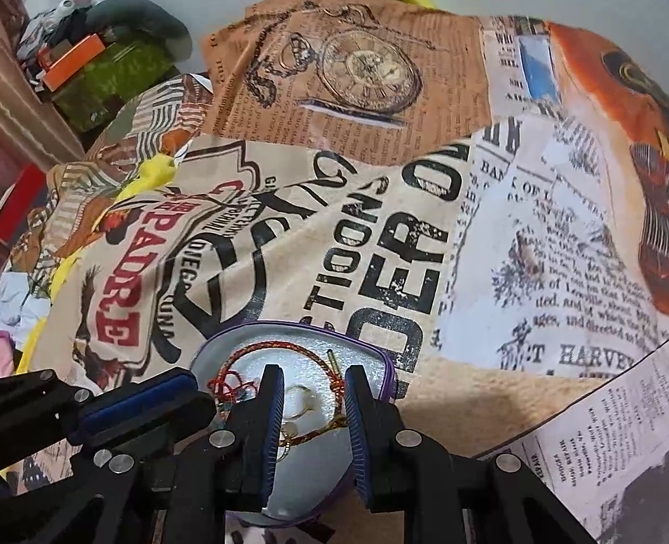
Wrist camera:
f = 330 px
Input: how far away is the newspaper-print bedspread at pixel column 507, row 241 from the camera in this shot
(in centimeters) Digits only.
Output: 18.2
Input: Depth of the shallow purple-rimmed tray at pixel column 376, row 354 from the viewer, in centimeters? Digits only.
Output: 13.8
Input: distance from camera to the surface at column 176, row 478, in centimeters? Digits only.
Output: 5.7
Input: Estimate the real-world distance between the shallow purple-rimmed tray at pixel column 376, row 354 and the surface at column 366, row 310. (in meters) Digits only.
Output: 0.041
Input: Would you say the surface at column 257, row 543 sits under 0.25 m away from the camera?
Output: yep
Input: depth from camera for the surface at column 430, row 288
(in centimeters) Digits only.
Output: 17.6
